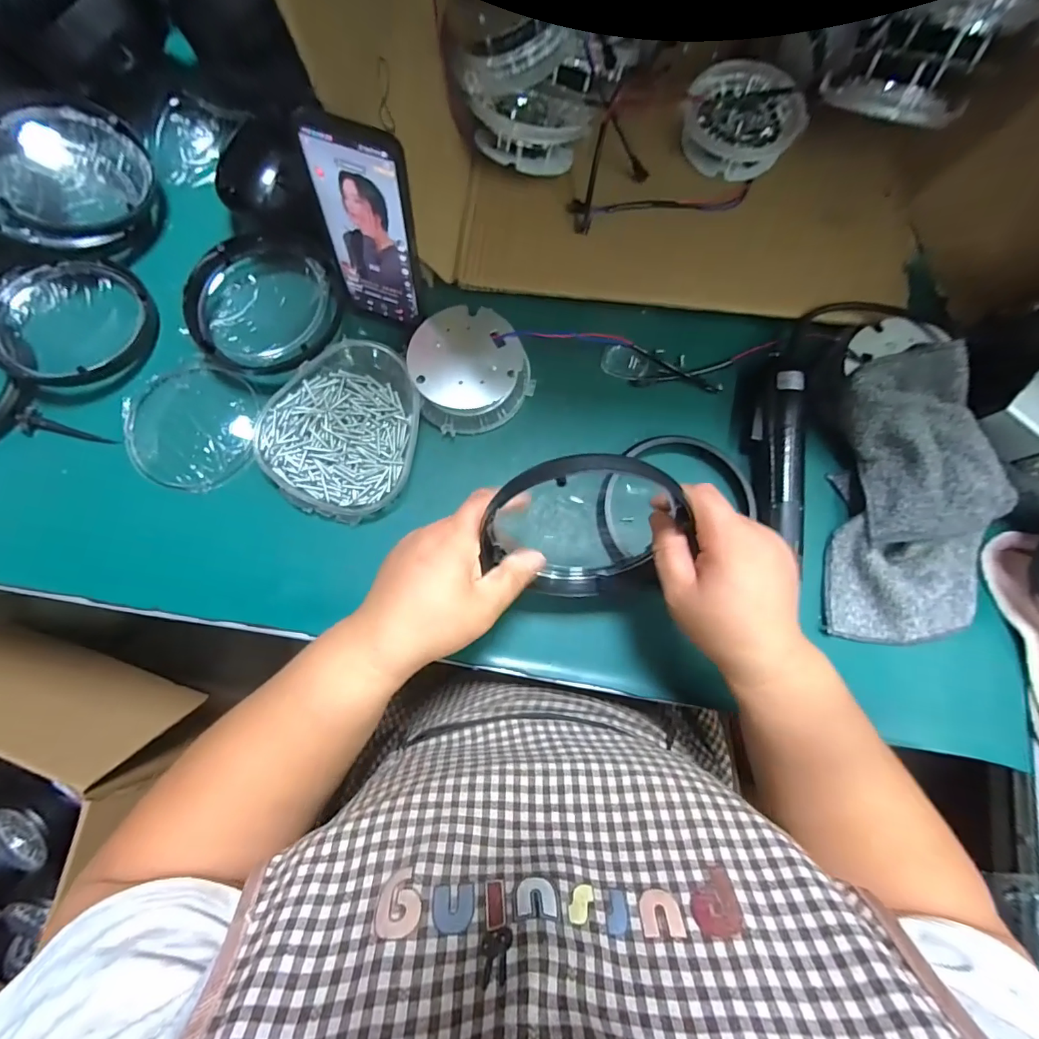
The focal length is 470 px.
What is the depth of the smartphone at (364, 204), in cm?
38.0
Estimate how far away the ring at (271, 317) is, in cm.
43.7
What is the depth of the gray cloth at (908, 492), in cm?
39.3
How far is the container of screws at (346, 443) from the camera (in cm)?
42.4
